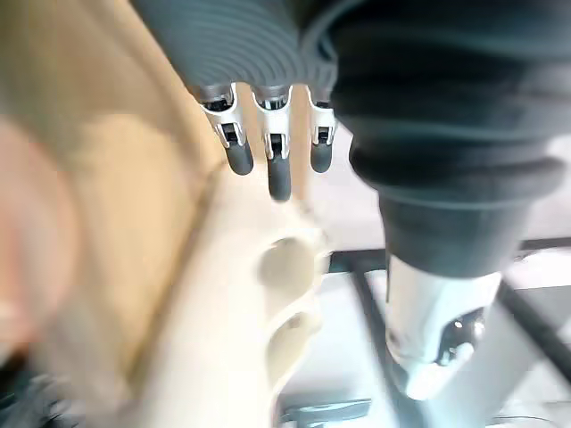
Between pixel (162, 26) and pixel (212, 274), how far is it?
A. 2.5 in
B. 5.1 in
B
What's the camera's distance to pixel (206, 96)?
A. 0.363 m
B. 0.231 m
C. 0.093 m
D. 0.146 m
C
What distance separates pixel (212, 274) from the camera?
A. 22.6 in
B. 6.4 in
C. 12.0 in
B
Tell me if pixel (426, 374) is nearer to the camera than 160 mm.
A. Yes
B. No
A
